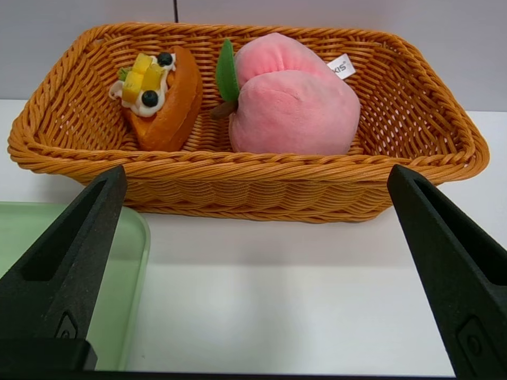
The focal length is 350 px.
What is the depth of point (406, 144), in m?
0.26
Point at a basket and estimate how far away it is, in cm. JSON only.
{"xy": [71, 139], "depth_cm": 25.2}
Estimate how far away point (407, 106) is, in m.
0.27
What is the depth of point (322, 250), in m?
0.26
